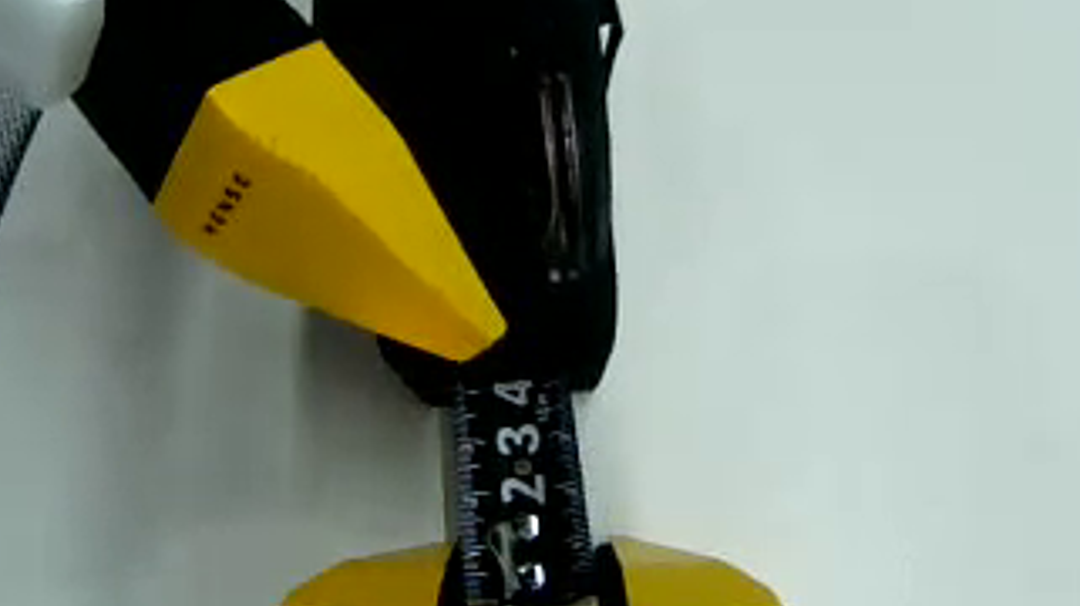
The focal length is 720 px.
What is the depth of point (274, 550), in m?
0.129
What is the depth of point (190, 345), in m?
0.159
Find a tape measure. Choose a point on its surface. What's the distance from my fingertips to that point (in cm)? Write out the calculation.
Where the fingertips would meet: at (533, 538), depth ~ 12.5 cm
Tape measure: at (526, 543), depth ~ 10.9 cm
Ahead = object depth - fingertip depth = 10.9 - 12.5 = -1.6 cm
Right of the fingertips ~ -0.2 cm
Down from the fingertips ~ -0.7 cm
Straight-line distance = sqrt(ahead**2 + right**2 + down**2) = sqrt((-1.6)**2 + (-0.2)**2 + (-0.7)**2) = 1.8 cm
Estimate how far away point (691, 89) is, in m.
0.187
